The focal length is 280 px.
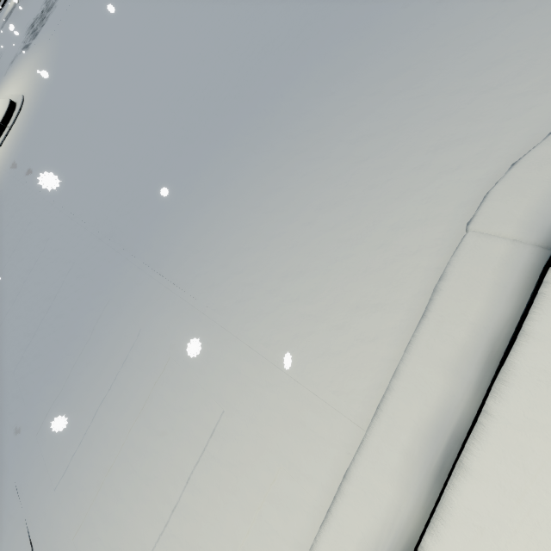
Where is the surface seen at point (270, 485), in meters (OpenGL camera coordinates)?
(-0.03, -1.39, -1.82)

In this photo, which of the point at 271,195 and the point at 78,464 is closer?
the point at 271,195

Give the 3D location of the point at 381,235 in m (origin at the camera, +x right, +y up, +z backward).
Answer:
(0.76, 0.29, -1.97)

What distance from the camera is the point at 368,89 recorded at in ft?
7.96

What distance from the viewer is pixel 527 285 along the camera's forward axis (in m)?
1.42

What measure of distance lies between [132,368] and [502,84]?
3.90 metres

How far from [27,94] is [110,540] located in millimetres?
14591

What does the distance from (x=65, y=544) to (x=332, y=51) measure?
543 cm

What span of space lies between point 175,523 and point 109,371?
1.63 m

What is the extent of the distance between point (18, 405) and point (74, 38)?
11702 mm

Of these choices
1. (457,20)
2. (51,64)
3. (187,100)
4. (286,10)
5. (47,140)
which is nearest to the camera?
(457,20)

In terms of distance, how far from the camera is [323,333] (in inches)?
77.0

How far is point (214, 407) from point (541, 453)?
1945 mm

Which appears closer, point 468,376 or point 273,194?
point 468,376

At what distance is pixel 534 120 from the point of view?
171 cm

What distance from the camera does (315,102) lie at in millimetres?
2701

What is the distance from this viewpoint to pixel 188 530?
2.02 meters

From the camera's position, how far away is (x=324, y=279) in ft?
6.84

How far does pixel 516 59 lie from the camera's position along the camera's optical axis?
1.87 meters

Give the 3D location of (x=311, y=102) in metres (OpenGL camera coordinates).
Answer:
(0.35, 1.72, -2.73)

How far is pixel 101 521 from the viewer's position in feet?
8.05

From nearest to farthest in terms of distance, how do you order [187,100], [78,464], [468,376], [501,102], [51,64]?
[468,376] < [501,102] < [78,464] < [187,100] < [51,64]

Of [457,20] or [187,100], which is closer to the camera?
[457,20]
